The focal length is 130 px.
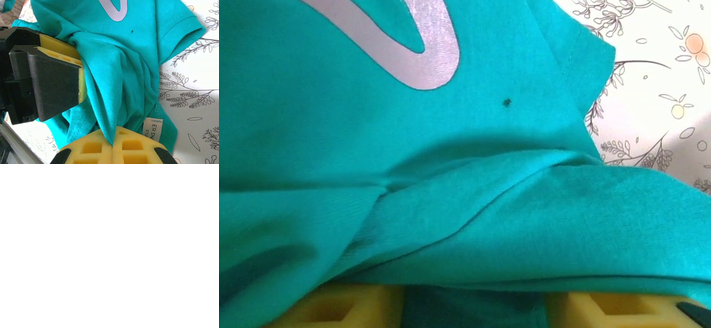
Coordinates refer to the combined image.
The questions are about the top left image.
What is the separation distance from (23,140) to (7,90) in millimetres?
242

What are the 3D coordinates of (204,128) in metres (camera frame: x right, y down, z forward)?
(0.076, 0.038, 0.106)

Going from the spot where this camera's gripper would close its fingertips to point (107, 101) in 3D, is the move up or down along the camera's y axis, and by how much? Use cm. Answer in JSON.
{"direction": "up", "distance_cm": 2.4}

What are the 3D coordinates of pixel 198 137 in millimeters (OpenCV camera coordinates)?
(72, 45, 107)

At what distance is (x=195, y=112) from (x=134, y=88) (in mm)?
55

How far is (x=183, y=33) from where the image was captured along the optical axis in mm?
125

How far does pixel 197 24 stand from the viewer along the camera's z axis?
12.1 centimetres

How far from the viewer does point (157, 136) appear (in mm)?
120

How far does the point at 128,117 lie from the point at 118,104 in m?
0.029

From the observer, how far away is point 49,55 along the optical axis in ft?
0.307

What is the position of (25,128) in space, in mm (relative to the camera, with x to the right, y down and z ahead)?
(-182, 101, 282)

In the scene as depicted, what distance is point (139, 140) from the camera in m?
0.071

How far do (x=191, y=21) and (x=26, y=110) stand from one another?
0.541 ft

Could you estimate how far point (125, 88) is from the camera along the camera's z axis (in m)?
0.112

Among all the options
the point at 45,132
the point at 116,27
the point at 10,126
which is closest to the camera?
the point at 116,27

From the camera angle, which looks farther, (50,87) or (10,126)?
(10,126)

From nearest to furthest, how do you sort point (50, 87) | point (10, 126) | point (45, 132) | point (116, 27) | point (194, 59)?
point (50, 87) → point (194, 59) → point (116, 27) → point (45, 132) → point (10, 126)

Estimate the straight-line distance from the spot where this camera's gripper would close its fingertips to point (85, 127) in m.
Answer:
0.033

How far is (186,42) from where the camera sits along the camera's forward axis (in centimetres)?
12.9

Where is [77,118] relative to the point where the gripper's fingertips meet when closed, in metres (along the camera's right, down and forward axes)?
(-0.030, -0.004, 0.023)

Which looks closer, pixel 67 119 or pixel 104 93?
pixel 104 93

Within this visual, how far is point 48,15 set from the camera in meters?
0.148

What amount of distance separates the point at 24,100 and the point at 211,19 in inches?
6.99

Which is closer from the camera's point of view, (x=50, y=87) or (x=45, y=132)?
(x=50, y=87)

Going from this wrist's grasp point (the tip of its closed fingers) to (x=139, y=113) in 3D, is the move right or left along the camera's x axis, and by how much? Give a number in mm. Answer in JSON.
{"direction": "right", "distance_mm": 25}

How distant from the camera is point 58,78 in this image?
9.7 cm
